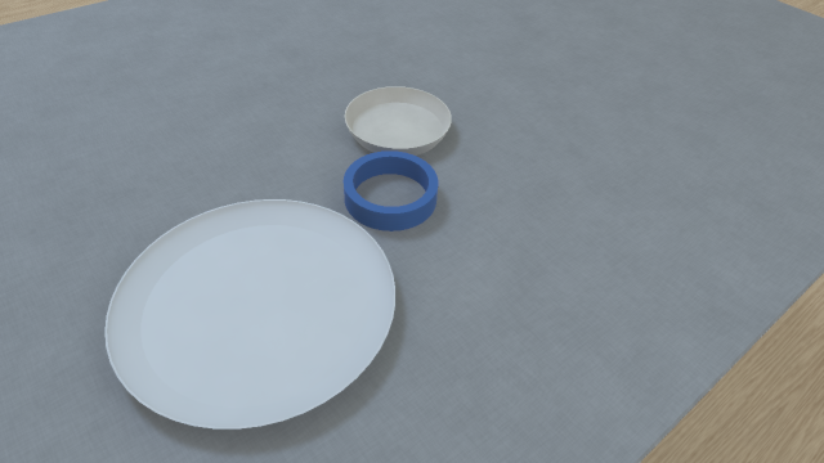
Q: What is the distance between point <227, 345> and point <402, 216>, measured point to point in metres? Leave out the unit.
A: 0.19
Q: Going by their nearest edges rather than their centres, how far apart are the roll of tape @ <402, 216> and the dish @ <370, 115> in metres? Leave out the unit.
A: 0.01
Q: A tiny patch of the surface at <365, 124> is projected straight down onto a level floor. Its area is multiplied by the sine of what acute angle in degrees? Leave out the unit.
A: 90
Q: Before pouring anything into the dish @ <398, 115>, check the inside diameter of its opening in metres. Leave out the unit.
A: 0.12
